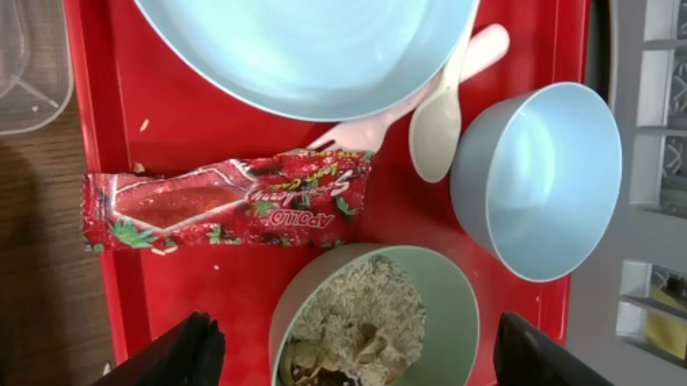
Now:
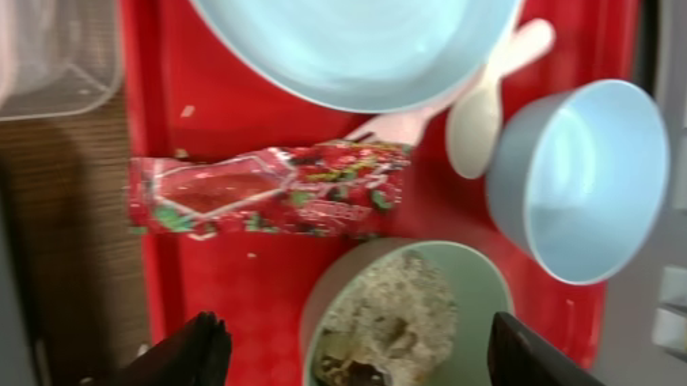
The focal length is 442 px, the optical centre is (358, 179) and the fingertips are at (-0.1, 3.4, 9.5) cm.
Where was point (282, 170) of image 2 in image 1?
[243, 181]
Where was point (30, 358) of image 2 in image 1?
out of view
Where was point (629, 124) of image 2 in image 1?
[584, 123]
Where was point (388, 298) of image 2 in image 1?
[356, 304]
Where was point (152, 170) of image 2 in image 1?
[109, 186]
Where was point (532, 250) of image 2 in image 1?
[496, 251]
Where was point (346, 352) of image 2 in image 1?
[316, 360]
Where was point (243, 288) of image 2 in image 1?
[209, 301]
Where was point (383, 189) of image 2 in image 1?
[347, 196]
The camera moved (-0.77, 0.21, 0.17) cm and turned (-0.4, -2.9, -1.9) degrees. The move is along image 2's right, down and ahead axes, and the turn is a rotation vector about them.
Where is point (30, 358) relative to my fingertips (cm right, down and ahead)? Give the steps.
Same point in image 1: out of view, so can't triangulate
Depth ≈ 18.5 cm
Right of the camera ≈ -13.9 cm
Down from the camera ≈ 7.6 cm
From the fingertips = (right, down, depth) − fingertips = (-13.9, 7.6, 18.5) − (-0.1, 3.4, 9.5) = (-13.8, 4.2, 9.0) cm
Would closing now pinch that exact spot? no
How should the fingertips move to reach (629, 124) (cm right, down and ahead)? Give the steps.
Same point in image 1: (584, 123)
Lens distortion: small
Without the rotation = (584, 123) rotated by (0.4, 2.9, 1.9) degrees = (615, 126)
Shift in x = 615 − 629 = -14 px
Pixels from centre = 615 − 358 = 257 px
Depth = (focal length × move right − pixels from centre × move ahead) ÷ shift = (442 × (-0.77) − 257 × 0.17) ÷ (-14) = (-340.34 − 43.69) ÷ (-14) = -384.03 ÷ (-14) = 27.4 cm
Right of the camera = (x − centre x) × depth ÷ focal length = (629 − 358) × 27.4 ÷ 442 = 16.8 cm
Down from the camera = (y − centre y) × depth ÷ focal length = (124 − 179) × 27.4 ÷ 442 = -3.4 cm
From the fingertips = (right, down, depth) − fingertips = (16.8, -3.4, 27.4) − (-0.1, 3.4, 9.5) = (16.9, -6.8, 17.9) cm
Would closing now pinch that exact spot? no
